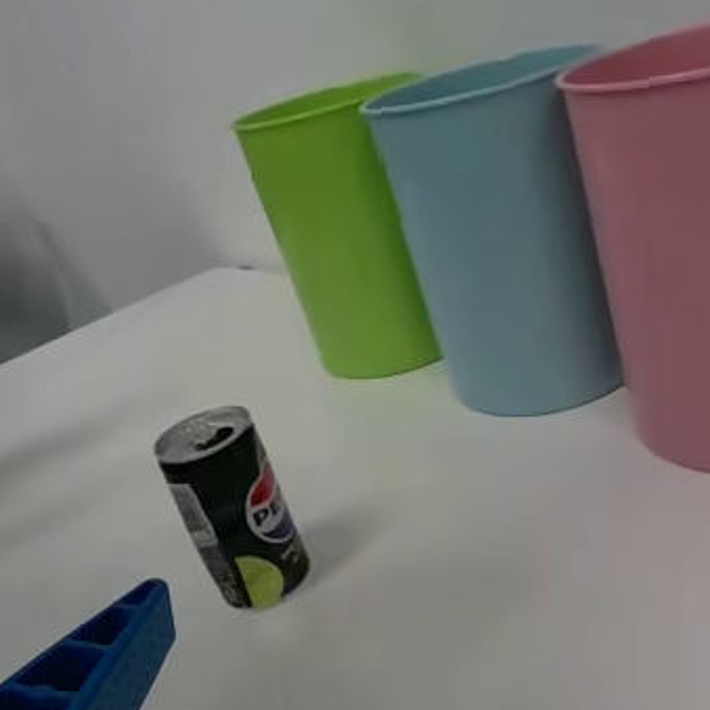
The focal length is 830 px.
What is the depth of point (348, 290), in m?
0.66
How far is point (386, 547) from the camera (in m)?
0.48
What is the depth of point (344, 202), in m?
0.63
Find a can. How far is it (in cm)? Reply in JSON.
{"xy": [233, 509], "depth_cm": 43.0}
